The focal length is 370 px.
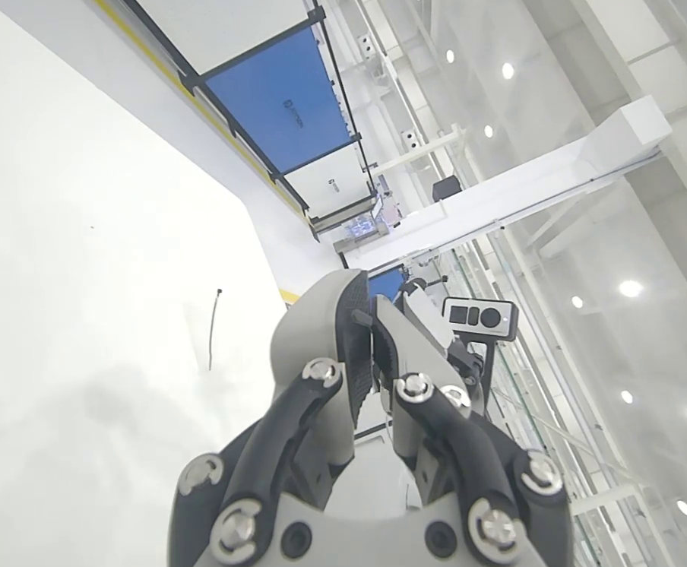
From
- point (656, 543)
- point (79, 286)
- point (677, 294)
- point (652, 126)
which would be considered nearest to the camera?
point (79, 286)

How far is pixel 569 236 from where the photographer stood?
359.2 centimetres

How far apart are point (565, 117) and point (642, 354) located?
2319 millimetres

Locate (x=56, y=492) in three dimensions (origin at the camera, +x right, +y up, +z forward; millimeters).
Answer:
(-186, -135, 227)

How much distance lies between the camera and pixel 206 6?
184.8 centimetres

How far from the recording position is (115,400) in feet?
0.99

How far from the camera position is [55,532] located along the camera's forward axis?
0.704 feet

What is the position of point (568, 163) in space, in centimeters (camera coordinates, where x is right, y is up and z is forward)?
(167.9, 90.3, 254.1)

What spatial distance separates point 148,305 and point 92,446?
0.16 m

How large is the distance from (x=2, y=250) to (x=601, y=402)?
17.266 feet

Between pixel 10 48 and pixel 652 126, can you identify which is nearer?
pixel 10 48

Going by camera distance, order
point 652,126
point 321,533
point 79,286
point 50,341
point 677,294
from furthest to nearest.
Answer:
point 677,294
point 652,126
point 79,286
point 50,341
point 321,533

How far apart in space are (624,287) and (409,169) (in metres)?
3.02

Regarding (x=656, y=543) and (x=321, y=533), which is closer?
(x=321, y=533)

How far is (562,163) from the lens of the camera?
255.3 cm

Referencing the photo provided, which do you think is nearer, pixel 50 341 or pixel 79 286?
pixel 50 341

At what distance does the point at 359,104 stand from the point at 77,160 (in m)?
5.15

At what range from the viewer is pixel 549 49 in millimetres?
2875

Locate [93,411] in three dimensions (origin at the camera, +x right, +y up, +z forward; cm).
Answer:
(-19.4, -9.9, 27.8)

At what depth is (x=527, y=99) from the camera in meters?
3.35

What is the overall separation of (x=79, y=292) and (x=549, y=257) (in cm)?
465.6

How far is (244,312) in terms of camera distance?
59.6 cm

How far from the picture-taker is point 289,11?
6.534 feet
